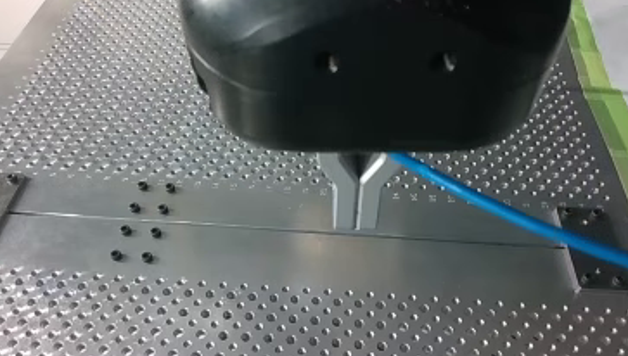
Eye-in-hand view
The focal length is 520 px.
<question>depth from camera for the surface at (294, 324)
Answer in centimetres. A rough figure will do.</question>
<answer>47 centimetres</answer>
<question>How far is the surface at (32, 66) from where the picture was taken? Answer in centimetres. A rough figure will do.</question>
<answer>72 centimetres</answer>
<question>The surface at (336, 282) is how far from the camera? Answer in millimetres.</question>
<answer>500 millimetres</answer>
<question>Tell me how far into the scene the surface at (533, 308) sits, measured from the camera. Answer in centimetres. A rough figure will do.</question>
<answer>48 centimetres</answer>
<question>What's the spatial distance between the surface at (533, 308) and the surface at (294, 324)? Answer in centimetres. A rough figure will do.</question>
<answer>22 centimetres</answer>
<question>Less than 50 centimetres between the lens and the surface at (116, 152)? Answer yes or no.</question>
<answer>no</answer>
